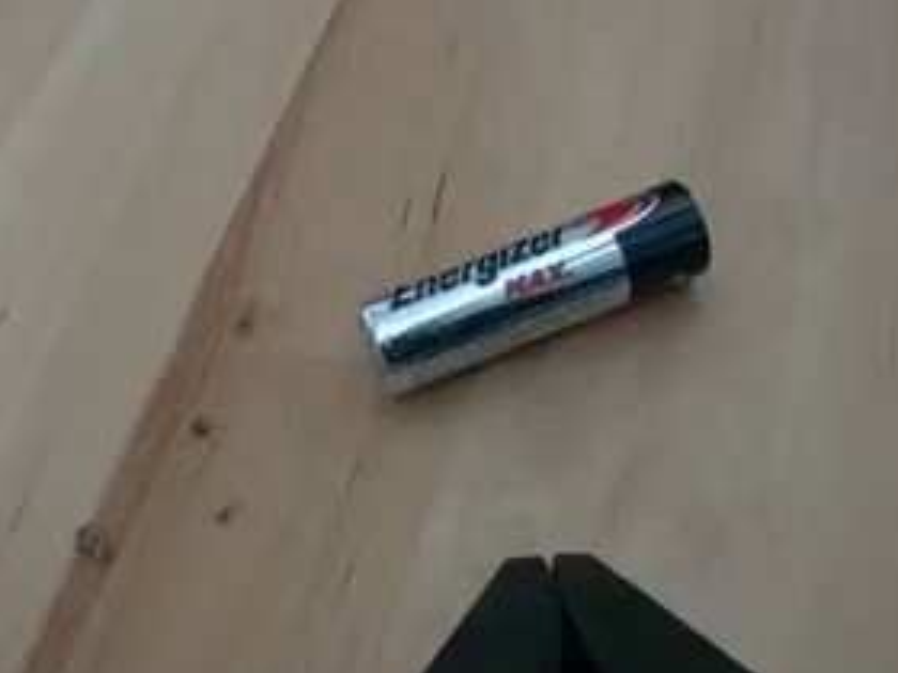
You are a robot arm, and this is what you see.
**How wide is the battery at pixel (630, 251) from the gripper's point of view?
[1] 2.4 centimetres
[2] 1.3 centimetres**
2

**What's your best estimate of how long the battery at pixel (630, 251) is?
[1] 4.9 centimetres
[2] 1.3 centimetres
[3] 9.7 centimetres
[4] 2.5 centimetres**
1

**Tell me the distance from the viewpoint to the battery at pixel (630, 251).
[1] 21.4 centimetres
[2] 14.4 centimetres**
2

